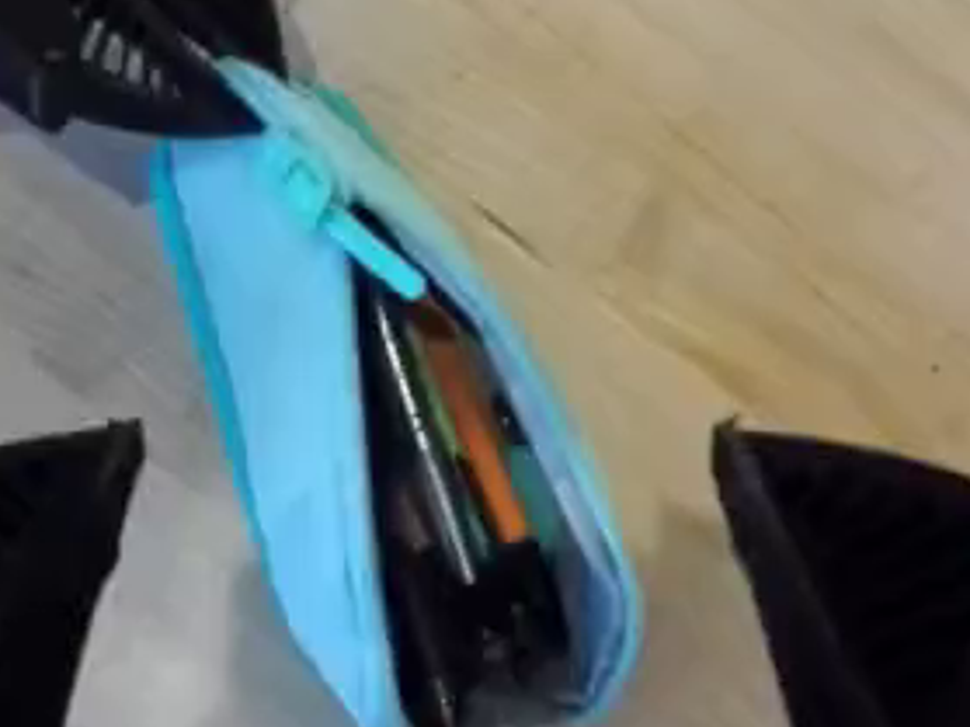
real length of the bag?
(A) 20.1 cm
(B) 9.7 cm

(A) 20.1 cm

